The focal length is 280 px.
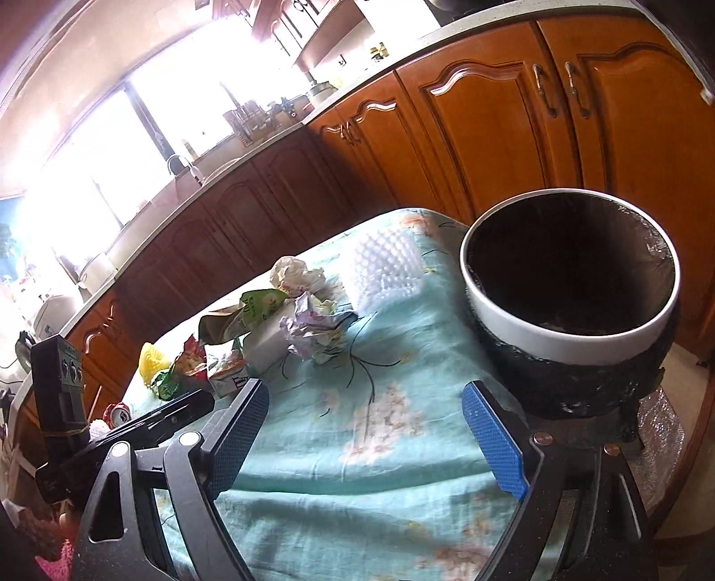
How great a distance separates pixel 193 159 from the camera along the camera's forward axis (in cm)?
143.2

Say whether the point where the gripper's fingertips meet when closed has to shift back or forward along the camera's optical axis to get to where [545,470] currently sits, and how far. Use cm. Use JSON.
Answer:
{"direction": "back", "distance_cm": 7.5}

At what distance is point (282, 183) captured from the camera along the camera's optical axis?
1.388 metres

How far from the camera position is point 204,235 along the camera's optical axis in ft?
4.309

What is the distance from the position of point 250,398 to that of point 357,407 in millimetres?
116

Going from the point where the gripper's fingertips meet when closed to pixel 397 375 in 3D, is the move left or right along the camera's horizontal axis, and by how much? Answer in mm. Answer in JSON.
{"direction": "right", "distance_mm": 26}

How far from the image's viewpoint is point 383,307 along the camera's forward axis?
0.268 metres

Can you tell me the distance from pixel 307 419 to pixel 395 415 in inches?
3.15

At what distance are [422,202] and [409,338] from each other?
914 mm

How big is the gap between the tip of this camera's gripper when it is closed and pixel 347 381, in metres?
0.101

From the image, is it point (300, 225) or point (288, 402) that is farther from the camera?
point (300, 225)

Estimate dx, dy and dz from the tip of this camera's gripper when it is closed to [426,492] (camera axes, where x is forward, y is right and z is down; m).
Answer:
(0.001, 0.035, 0.070)

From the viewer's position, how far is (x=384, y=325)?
251mm

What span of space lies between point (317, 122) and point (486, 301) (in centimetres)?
139.0

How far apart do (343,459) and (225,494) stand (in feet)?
0.422

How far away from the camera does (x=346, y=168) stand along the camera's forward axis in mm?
1305

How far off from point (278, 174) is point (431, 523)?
158.9 centimetres

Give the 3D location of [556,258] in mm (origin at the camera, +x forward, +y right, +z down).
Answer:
(259, 224, -56)

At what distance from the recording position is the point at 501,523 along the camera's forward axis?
0.099 m

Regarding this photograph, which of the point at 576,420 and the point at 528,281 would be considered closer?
the point at 576,420

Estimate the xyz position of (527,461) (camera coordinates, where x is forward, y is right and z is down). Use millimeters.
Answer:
(61, 49, 46)

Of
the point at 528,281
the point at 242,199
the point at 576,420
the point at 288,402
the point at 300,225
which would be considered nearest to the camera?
the point at 576,420

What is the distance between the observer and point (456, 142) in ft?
2.074

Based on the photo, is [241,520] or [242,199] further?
[242,199]

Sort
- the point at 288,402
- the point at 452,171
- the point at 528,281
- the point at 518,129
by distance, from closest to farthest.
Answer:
the point at 288,402
the point at 528,281
the point at 518,129
the point at 452,171

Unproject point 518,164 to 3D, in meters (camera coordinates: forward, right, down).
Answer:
(0.520, 0.371, -0.341)

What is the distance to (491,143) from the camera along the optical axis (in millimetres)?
538
